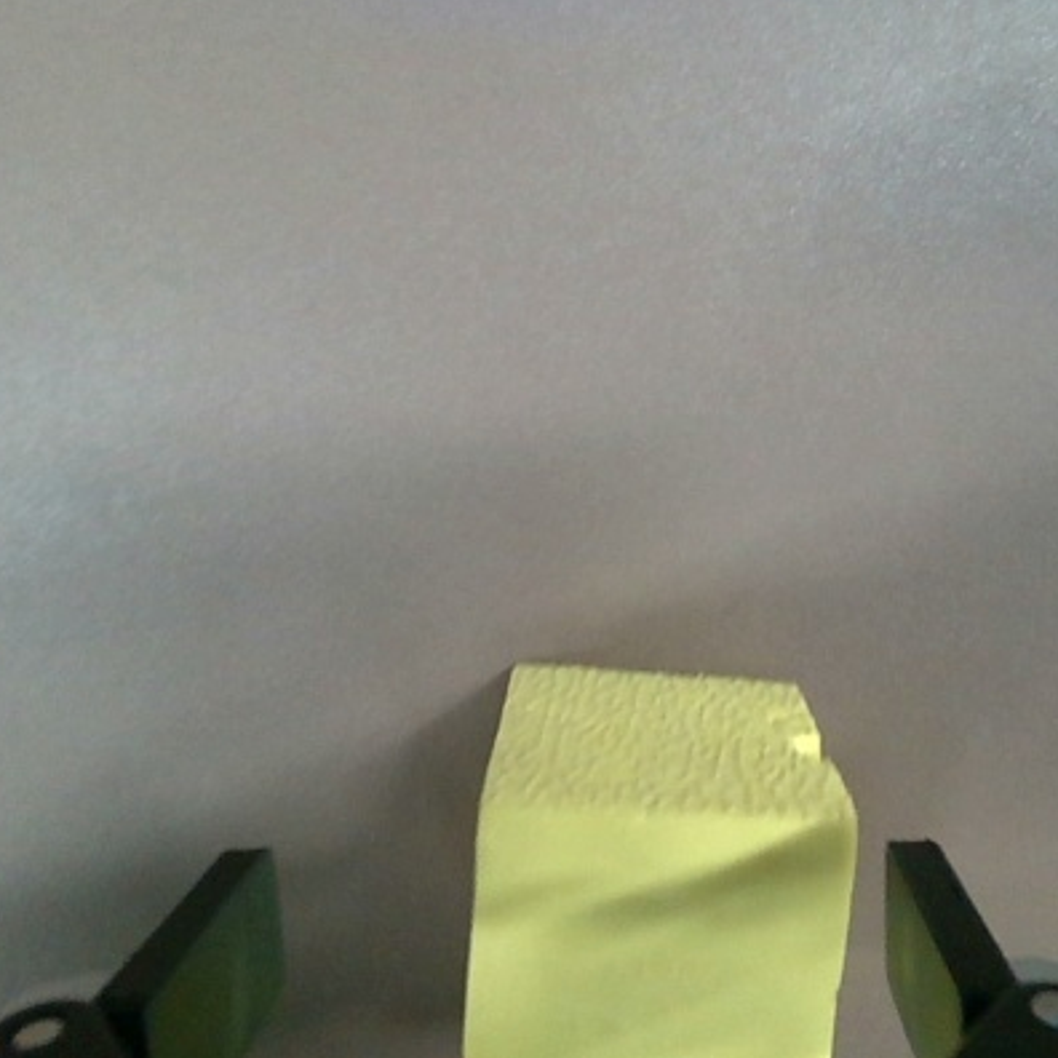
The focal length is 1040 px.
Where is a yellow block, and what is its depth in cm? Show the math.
Position in the image: (666, 818)
Edges: (477, 890), (847, 916)
Size in pixels = √((847 − 477)² + (916 − 890)²) = 371 px
Actual size ≈ 5.7 cm
Distance = focal length × actual size / size in pixels = 1040 × 5.7 / 371 = 16.0 cm
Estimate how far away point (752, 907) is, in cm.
15.8
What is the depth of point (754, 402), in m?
0.206
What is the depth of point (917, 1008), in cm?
13.1
